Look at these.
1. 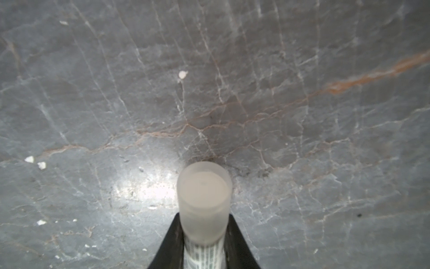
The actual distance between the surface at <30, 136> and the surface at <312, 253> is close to 0.229 m.
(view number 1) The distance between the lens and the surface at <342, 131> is 0.093 m.
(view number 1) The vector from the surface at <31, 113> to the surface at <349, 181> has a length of 0.207 m.
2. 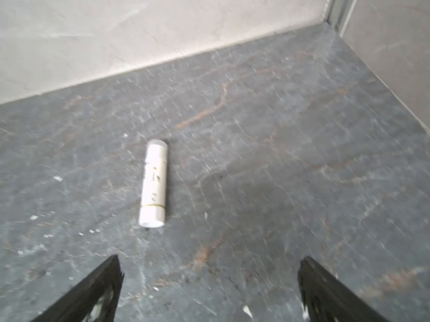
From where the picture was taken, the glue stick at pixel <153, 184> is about 0.202 m away.
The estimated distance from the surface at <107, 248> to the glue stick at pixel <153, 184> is 0.084 m.
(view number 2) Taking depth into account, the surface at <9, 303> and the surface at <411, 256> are 0.390 m apart.
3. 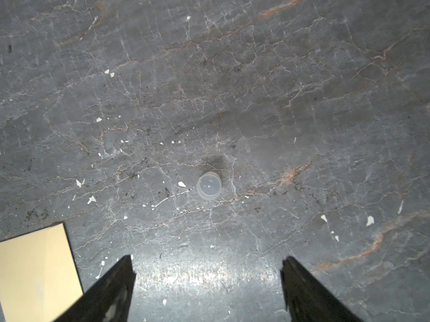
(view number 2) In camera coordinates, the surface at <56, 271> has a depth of 0.194 m.
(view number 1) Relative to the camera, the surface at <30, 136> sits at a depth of 0.091 m.
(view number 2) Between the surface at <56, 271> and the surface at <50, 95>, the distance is 0.338 m.
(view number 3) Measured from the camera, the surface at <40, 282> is 0.214 m away.
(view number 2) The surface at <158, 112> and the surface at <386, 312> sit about 0.327 m from each other.
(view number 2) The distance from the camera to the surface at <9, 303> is 0.185 m.
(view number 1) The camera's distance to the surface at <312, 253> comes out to 0.134 m.
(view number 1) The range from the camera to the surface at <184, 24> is 0.072 m.
